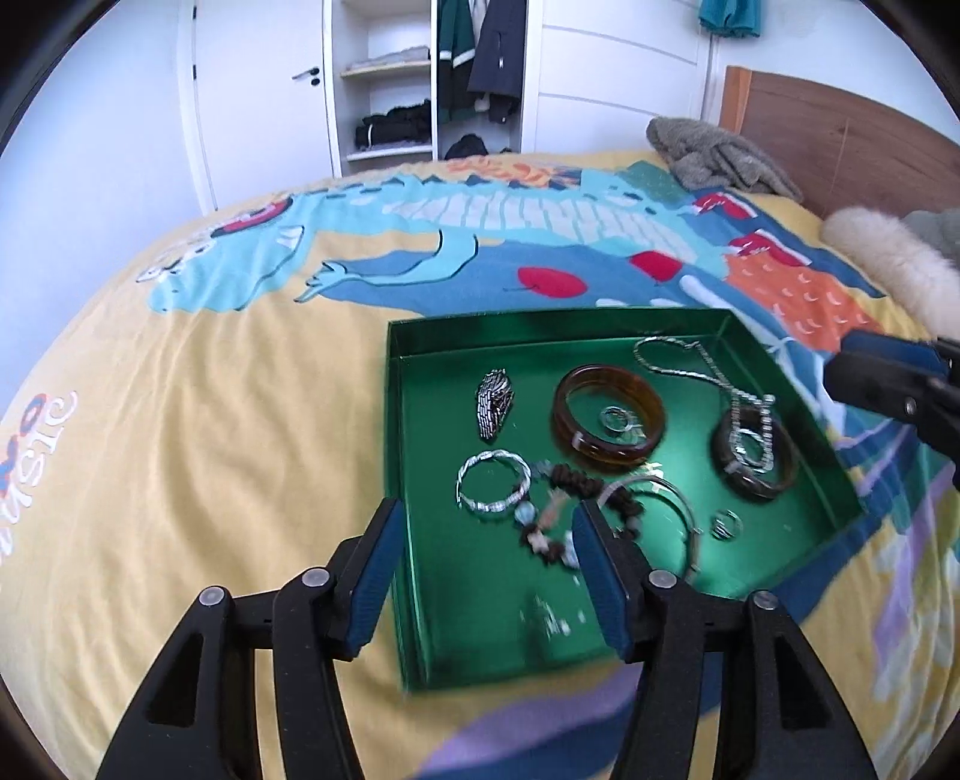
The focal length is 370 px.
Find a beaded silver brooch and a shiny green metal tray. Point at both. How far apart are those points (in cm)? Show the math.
Beaded silver brooch: pixel (495, 402), depth ≈ 22.3 cm
Shiny green metal tray: pixel (420, 600), depth ≈ 15.7 cm
Gap across the image ≈ 10.2 cm
Depth gap = 22.3 - 15.7 = 6.6 cm
Total distance = √(gap across the image² + depth gap²) = √(10.2² + 6.6²) = 12.1 cm
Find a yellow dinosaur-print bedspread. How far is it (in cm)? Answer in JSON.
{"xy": [180, 420], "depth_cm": 21.5}
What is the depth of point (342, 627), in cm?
6.5
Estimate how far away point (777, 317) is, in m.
0.294
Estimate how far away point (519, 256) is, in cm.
37.2
